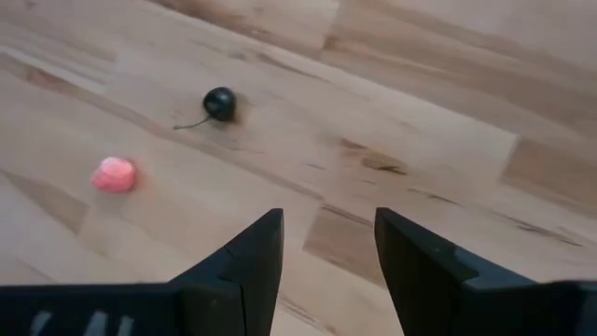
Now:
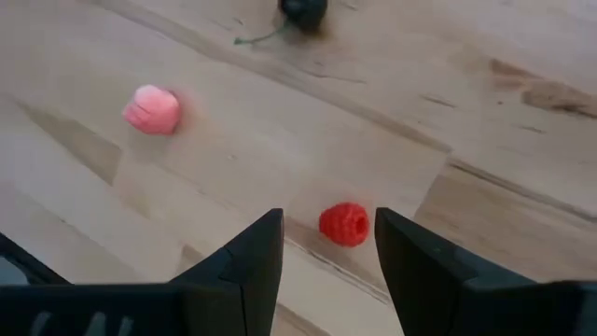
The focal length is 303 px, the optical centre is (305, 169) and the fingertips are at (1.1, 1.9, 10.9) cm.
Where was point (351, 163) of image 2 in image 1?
[258, 210]
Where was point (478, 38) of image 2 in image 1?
[331, 125]
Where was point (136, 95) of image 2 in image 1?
[101, 165]
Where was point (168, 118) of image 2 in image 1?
[126, 181]
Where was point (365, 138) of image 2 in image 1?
[266, 191]
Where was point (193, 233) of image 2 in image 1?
[146, 269]
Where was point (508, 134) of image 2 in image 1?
[356, 186]
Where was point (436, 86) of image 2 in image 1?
[309, 155]
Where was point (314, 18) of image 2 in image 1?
[229, 112]
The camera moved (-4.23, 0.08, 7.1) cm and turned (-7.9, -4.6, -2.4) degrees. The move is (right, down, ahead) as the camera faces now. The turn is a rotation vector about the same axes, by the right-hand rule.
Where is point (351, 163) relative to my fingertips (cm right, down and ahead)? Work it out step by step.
Same point in image 1: (258, 210)
Lens distortion: small
Without the rotation = (258, 210) rotated by (7.9, 4.6, 2.4) degrees = (282, 166)
Disparity in x = 282 - 351 = -69 px
Pixels from centre = 282 - 305 = -23 px
Depth = (focal length · move right - pixels from centre · move ahead) / disparity = (303 · (-4.23) - (-23) · 7.1) / (-69) = (-1281.69 - (-163.3)) / (-69) = -1118.39 / (-69) = 16.2 cm
Right of the camera = (x - centre x) · depth / focal length = (351 - 305) · 16.2 / 303 = 2.5 cm
Down from the camera = (y - centre y) · depth / focal length = (163 - 169) · 16.2 / 303 = -0.3 cm
Offset = (right, down, depth) - fingertips = (2.5, -0.3, 16.2) - (1.1, 1.9, 10.9) = (1.4, -2.2, 5.3) cm
Would the fingertips close on that exact spot? no
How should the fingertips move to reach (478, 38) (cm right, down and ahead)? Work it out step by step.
Same point in image 1: (331, 125)
Lens distortion: small
Without the rotation = (331, 125) rotated by (7.9, 4.6, 2.4) degrees = (360, 82)
Disparity in x = 360 - 478 = -118 px
Pixels from centre = 360 - 305 = 55 px
Depth = (focal length · move right - pixels from centre · move ahead) / disparity = (303 · (-4.23) - 55 · 7.1) / (-118) = (-1281.69 - 390.5) / (-118) = -1672.19 / (-118) = 14.2 cm
Right of the camera = (x - centre x) · depth / focal length = (478 - 305) · 14.2 / 303 = 8.1 cm
Down from the camera = (y - centre y) · depth / focal length = (38 - 169) · 14.2 / 303 = -6.1 cm
Offset = (right, down, depth) - fingertips = (8.1, -6.1, 14.2) - (1.1, 1.9, 10.9) = (7.0, -8.0, 3.3) cm
Would the fingertips close on that exact spot? no
